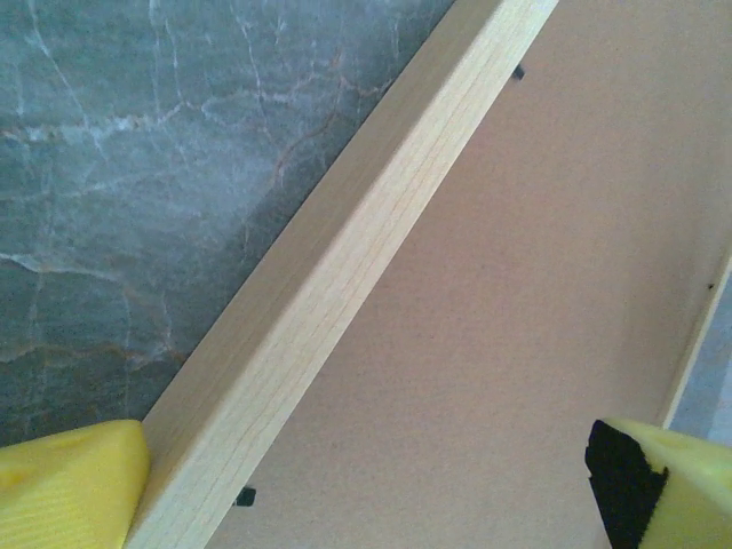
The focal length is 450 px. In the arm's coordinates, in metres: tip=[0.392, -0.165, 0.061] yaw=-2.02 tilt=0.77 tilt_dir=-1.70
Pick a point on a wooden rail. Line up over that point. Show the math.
Wooden rail: pixel (333, 287)
Going straight down, the gripper lands at: (309, 406)
Offset right in the picture ≈ 0.009 m
Offset up in the picture ≈ 0.028 m
Picture right, in the arm's axes = (cos(yaw), sin(yaw)) = (cos(-2.02), sin(-2.02)) = (-0.434, -0.901)
Picture up, in the arm's axes = (-sin(yaw), cos(yaw)) = (0.901, -0.434)
Move = offset right × picture right + offset up × picture up = 0.009 × (-0.434, -0.901) + 0.028 × (0.901, -0.434) = (0.021, -0.020) m
Target = tip + move = (0.392, -0.165) + (0.021, -0.020) = (0.413, -0.185) m
Distance to move = √(0.021² + (-0.020)²) = 0.029 m
Already lined up (within 0.02 m)? 0.029 ≥ 0.02, so no
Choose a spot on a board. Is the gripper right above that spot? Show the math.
Board: pixel (515, 321)
Going straight down, the gripper lands at: (309, 406)
Offset right in the picture ≈ 0.124 m
Offset up in the picture ≈ -0.013 m, ignoring height (the point only appears above the landing spot because of the viewpoint)
Picture right, in the arm's axes = (cos(yaw), sin(yaw)) = (cos(-2.02), sin(-2.02)) = (-0.434, -0.901)
Picture up, in the arm's axes = (-sin(yaw), cos(yaw)) = (0.901, -0.434)
Move = offset right × picture right + offset up × picture up = 0.124 × (-0.434, -0.901) + (-0.013) × (0.901, -0.434) = (-0.066, -0.106) m
Target = tip + move = (0.392, -0.165) + (-0.066, -0.106) = (0.326, -0.271) m
Distance to move = √((-0.066)² + (-0.106)²) = 0.125 m
Lined up (within 0.02 m)? 0.125 ≥ 0.02, so no
